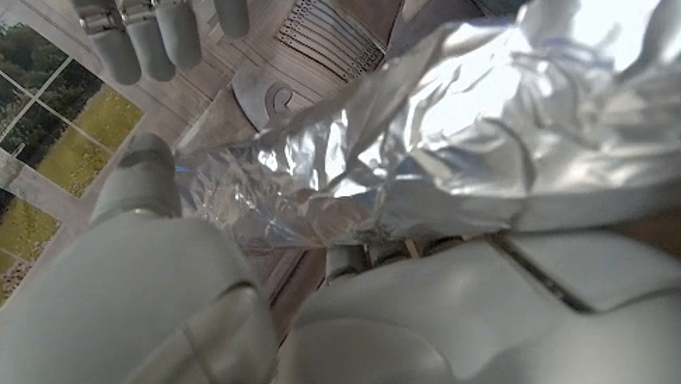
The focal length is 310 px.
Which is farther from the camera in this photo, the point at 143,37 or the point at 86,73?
the point at 86,73

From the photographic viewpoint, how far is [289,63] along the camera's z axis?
541 millimetres

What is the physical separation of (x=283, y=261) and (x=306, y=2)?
41.9 centimetres

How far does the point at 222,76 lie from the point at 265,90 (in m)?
0.073

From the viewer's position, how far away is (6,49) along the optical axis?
17.96 inches

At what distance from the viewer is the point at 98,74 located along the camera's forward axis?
470 millimetres

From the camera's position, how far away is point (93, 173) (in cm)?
46.8

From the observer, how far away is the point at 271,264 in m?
0.472

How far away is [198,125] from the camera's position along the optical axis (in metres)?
0.509

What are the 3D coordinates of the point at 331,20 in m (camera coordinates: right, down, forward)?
(-0.017, -0.281, 0.546)

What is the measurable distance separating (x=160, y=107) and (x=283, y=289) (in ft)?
1.079

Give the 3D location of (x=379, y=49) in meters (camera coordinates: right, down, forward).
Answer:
(0.069, -0.239, 0.562)

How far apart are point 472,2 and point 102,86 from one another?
63.4 cm

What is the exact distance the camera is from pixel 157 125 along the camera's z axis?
490 millimetres

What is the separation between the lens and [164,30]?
0.439 ft

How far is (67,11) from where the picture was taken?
46.7 centimetres

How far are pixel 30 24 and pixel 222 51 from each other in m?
0.278

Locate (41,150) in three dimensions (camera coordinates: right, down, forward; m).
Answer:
(-0.438, -0.056, 0.449)

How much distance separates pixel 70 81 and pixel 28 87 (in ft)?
0.180

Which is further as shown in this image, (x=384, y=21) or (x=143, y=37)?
(x=384, y=21)

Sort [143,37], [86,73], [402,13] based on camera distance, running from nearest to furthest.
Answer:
[143,37]
[86,73]
[402,13]

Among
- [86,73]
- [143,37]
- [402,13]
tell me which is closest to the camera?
[143,37]
